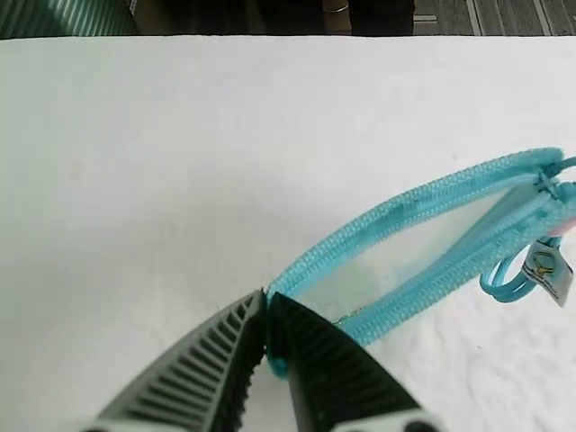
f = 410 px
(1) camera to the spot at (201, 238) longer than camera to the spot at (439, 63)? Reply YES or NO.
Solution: NO
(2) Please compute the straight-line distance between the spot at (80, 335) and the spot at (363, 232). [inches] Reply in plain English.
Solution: Best guess: 10.6 inches.
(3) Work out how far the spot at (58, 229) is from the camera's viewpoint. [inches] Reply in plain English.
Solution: Maybe 13.5 inches.
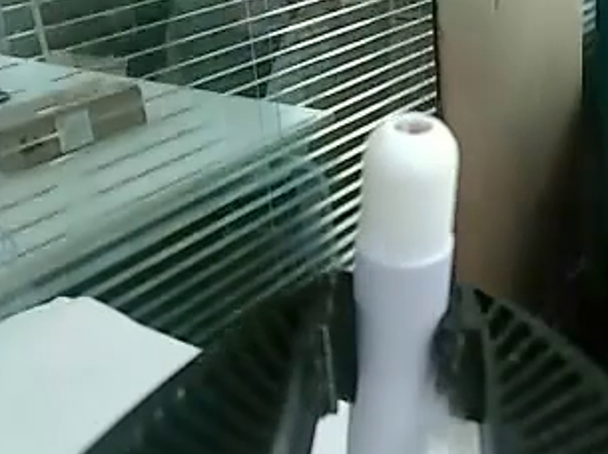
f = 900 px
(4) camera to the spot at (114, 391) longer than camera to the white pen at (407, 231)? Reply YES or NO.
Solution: YES
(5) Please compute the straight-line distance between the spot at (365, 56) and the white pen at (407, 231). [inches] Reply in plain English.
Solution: Best guess: 40.1 inches.
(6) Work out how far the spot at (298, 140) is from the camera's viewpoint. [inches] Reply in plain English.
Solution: Maybe 41.5 inches.
